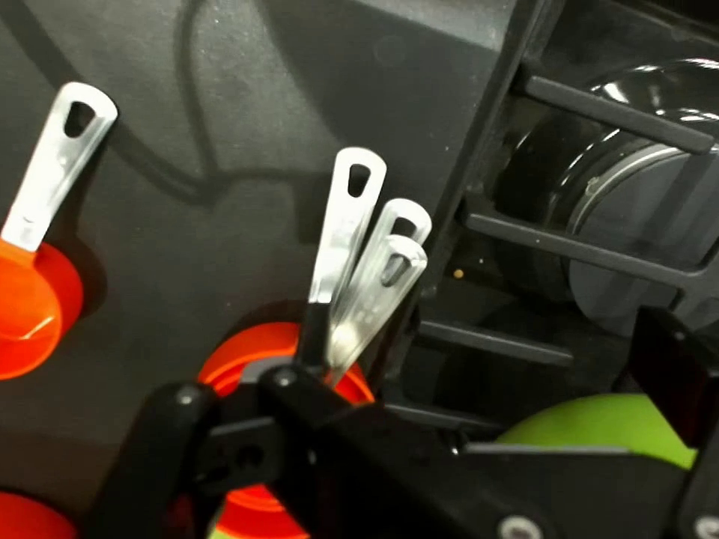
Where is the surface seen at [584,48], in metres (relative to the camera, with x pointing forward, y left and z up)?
(0.264, -0.110, 0.108)

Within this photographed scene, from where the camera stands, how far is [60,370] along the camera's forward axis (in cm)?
28.4

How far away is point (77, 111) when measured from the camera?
0.709 ft

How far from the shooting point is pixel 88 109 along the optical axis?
0.217 m

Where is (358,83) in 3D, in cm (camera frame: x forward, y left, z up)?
(21.2, 0.0, 7.2)

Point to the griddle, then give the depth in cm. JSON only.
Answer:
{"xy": [227, 247], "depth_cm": 24.8}

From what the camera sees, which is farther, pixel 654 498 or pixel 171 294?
pixel 171 294

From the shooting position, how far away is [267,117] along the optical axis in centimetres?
21.9

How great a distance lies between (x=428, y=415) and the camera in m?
0.290

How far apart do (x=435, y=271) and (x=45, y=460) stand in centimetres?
24.3

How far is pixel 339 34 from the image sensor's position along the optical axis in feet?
0.667

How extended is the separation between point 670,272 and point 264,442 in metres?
0.216

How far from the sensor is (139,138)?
22.3cm

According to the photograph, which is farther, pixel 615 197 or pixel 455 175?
pixel 615 197

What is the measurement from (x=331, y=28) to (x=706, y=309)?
0.244 metres

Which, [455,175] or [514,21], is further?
[455,175]

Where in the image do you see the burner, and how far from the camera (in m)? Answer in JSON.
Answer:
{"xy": [669, 209], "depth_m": 0.268}

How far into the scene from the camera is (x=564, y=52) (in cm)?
26.5

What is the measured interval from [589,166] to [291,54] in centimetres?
16.6
